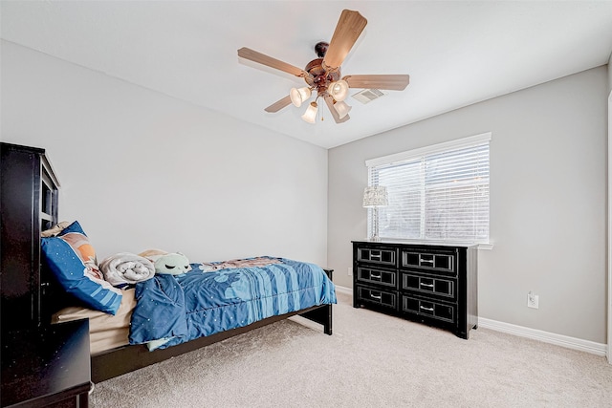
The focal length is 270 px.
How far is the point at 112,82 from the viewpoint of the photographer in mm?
2627

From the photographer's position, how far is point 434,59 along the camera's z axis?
2299 mm

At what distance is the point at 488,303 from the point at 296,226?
2.60m

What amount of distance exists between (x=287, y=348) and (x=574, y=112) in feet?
10.9

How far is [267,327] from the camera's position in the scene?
2.80 meters

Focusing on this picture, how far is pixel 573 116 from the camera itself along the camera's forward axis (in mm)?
2502

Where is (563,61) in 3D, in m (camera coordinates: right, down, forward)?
(2.18, -1.20, 2.32)

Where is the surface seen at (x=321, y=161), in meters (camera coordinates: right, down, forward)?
(0.27, -0.75, 4.77)

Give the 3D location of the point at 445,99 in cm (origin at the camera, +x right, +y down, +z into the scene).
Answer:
(153, -115, 302)

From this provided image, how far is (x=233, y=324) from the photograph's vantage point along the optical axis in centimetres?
198

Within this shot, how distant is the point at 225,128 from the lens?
348cm

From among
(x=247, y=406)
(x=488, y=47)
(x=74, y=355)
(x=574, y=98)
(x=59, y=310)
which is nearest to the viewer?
(x=74, y=355)

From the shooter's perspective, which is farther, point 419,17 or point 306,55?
point 306,55

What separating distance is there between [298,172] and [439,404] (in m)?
3.35

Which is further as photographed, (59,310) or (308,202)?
(308,202)

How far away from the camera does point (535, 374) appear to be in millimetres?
1982

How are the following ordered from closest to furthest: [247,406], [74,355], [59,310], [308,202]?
[74,355] → [59,310] → [247,406] → [308,202]

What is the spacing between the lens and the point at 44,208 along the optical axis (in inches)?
78.3

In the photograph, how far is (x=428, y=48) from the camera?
2152mm

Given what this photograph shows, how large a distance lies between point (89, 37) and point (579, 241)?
4.40 meters

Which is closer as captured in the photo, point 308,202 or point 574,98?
point 574,98

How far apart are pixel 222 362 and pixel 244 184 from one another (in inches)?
84.9

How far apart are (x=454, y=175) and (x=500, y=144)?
0.55m
